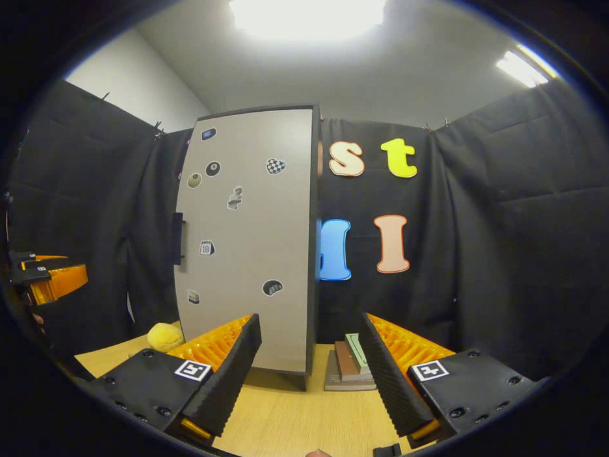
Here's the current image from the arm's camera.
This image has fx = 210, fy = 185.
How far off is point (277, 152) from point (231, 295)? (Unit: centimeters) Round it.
Around 40 cm.
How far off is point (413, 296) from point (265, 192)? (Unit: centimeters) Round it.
Around 87 cm.
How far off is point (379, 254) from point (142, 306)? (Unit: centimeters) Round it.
Around 124 cm.
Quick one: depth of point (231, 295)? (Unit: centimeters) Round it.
Looks like 45 cm.
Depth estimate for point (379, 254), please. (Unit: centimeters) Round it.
The camera is 92 cm from point (379, 254).
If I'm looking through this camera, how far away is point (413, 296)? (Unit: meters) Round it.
That's 0.87 m.
